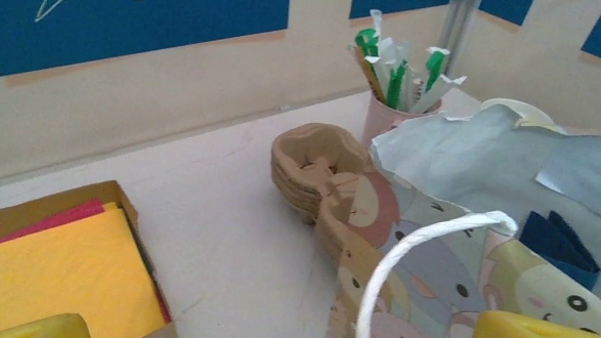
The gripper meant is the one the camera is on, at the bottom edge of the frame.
[INFO] fingertips to the bag at (427, 287): 4.6 inches
